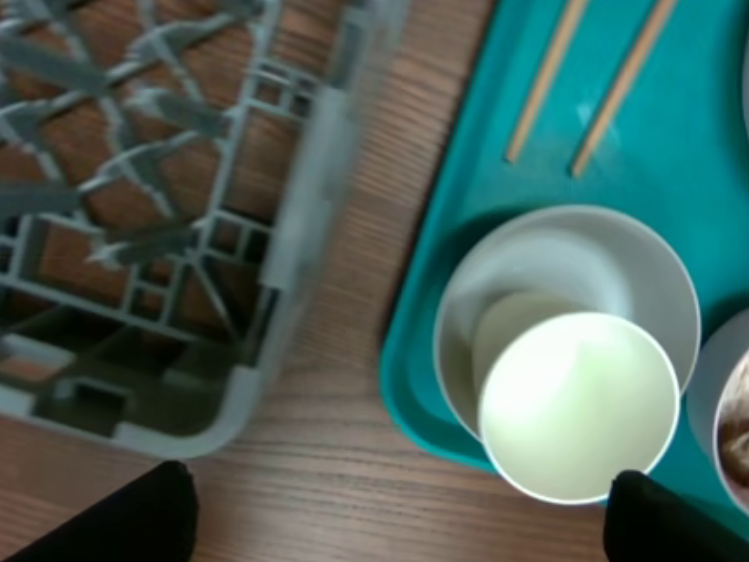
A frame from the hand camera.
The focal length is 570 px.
How far must you still advance to be level with the wooden chopstick located at x=604, y=110 in inches? No need to be exact. Write numbers in words.
Answer: Eight inches.
You're looking through the wrist camera. How would you move to aim straight at the wooden chopstick located at x=604, y=110 in inches? No need to be exact. Write numbers in words.
Answer: Right: four inches / up: one inch.
